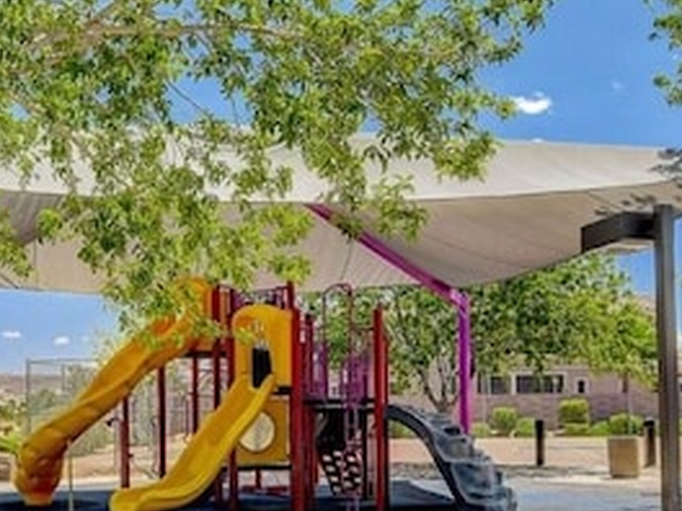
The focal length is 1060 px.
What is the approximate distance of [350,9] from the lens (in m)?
7.44

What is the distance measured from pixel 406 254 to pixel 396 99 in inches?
350

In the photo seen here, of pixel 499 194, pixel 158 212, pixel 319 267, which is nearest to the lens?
pixel 158 212

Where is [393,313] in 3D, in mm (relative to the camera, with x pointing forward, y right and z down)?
(25595, 1220, 1393)

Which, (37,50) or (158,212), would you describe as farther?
(158,212)

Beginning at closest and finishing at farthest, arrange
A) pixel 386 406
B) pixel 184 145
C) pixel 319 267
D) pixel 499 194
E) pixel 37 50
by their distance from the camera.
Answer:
pixel 37 50, pixel 184 145, pixel 499 194, pixel 386 406, pixel 319 267

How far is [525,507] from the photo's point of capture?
562 inches

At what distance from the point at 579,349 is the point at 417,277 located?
23.5 feet

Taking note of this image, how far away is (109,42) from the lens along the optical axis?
6.29 m

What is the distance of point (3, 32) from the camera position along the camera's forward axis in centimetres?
531

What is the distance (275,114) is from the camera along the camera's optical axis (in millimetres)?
6340

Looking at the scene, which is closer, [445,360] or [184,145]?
[184,145]

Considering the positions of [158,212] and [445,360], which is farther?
[445,360]

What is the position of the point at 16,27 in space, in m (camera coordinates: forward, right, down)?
(5.39, -1.67, -1.18)

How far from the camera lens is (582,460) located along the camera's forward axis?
80.7 feet

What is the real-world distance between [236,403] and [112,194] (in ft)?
20.9

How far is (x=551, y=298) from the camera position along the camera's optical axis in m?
23.5

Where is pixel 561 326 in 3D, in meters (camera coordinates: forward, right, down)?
(23.17, 4.61, 1.52)

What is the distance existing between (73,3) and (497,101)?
3116 millimetres

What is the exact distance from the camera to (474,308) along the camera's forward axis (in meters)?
23.6

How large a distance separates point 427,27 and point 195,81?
1.64m

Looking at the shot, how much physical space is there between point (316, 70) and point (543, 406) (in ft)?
122

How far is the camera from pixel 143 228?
666 cm
